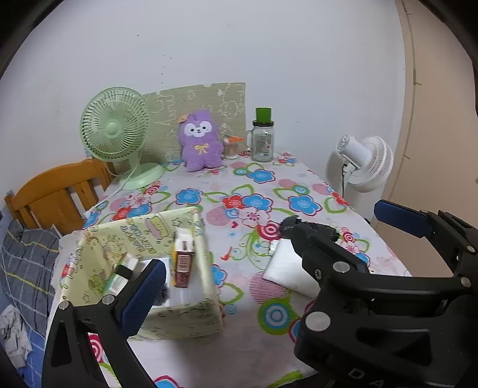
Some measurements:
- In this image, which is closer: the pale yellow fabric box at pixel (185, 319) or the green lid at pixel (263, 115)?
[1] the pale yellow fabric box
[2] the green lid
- 1
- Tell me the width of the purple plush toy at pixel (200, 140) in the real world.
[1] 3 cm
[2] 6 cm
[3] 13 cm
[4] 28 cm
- 3
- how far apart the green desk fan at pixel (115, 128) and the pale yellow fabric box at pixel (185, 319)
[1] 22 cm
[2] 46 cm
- 2
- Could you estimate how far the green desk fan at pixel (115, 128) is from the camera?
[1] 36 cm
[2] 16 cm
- 1
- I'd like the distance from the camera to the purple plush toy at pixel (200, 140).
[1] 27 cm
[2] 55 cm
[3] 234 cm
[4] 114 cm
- 2
